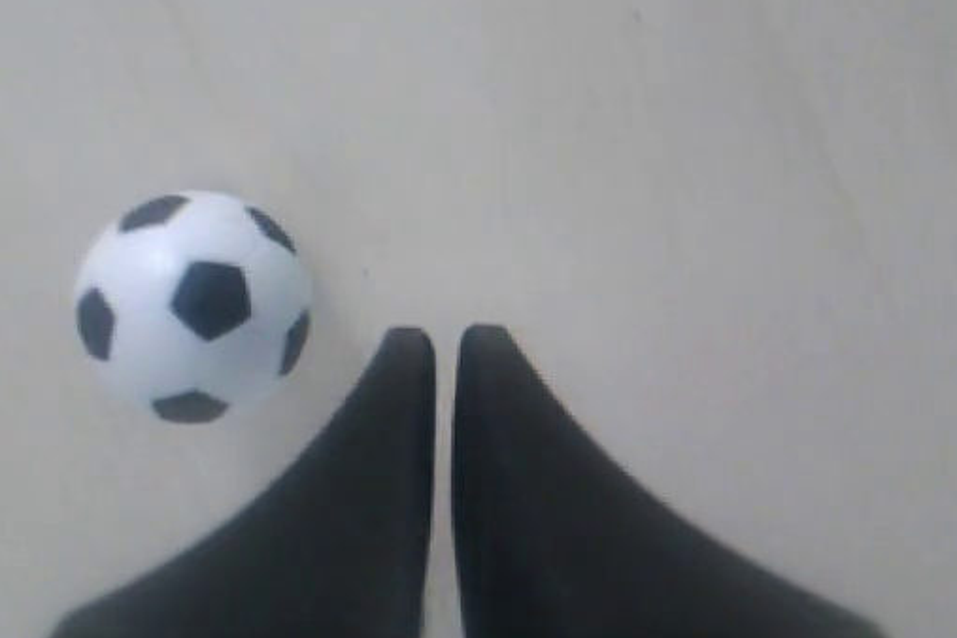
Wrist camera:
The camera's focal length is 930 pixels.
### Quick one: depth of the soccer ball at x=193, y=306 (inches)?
Approximately 5.0 in.

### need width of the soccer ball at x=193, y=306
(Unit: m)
Just about 0.032 m.

